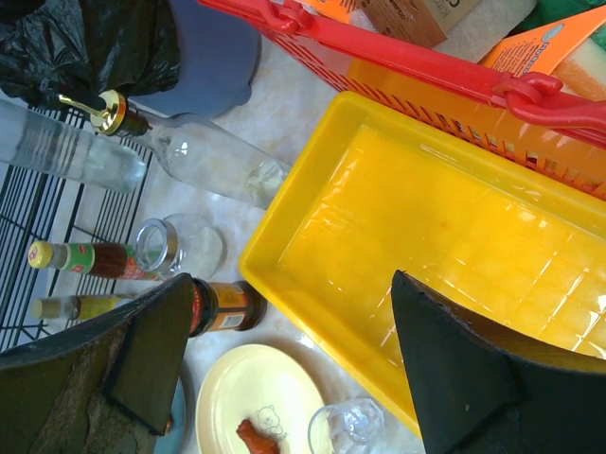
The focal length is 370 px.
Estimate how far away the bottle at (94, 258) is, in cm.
50.1
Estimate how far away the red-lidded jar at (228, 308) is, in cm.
42.6
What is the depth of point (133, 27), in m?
0.370
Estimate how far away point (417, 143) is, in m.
0.400
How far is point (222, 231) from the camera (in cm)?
55.3
